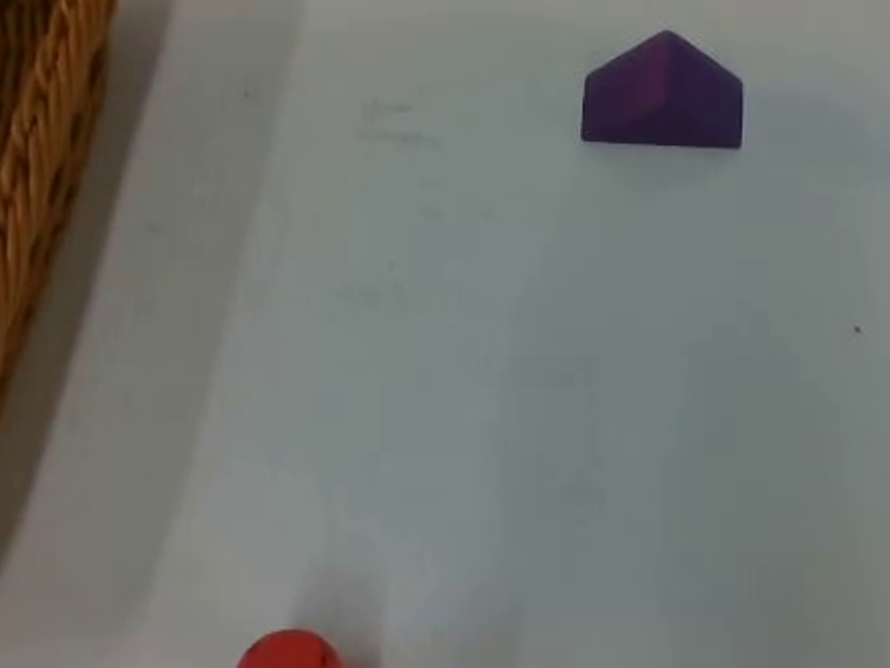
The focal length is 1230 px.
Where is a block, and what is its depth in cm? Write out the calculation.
Position in the image: (662, 90)
Opposite edges: (584, 85), (742, 92)
Size in the image = sqrt((742 - 584)**2 + (92 - 85)**2) = 158 px
Physical size ~ 5.8 cm
Depth = focal length * physical size / size in the image = 1230 * 5.8 / 158 = 45.2 cm
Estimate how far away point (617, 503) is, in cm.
40.7
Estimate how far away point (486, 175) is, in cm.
45.2
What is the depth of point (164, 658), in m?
0.388
